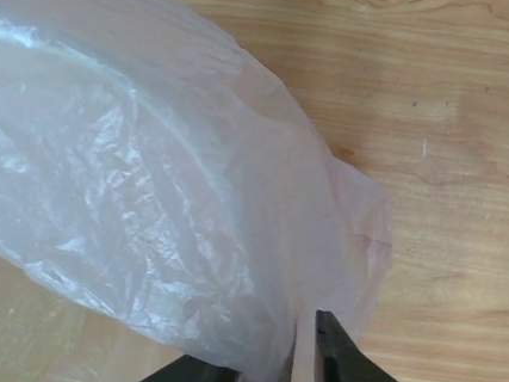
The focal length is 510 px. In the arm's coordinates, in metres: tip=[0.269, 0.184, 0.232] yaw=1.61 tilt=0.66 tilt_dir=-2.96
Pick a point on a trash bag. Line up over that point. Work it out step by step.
Trash bag: at (84, 156)
Going straight down, the gripper lands at: (328, 219)
Offset right in the picture: about -0.031 m
Offset up in the picture: about 0.048 m
Picture right, in the arm's axes = (cos(yaw), sin(yaw)) = (cos(1.61), sin(1.61)) = (-0.039, 0.999)
Picture up, in the arm's axes = (-sin(yaw), cos(yaw)) = (-0.999, -0.039)
Move = offset right * picture right + offset up * picture up = -0.031 * (-0.039, 0.999) + 0.048 * (-0.999, -0.039) = (-0.047, -0.033) m
Target = tip + move = (0.269, 0.184) + (-0.047, -0.033) = (0.222, 0.151) m
Length of the move = sqrt((-0.047)^2 + (-0.033)^2) = 0.057 m
Lined up to begin with (within 0.02 m)? 0.057 >= 0.02, so no
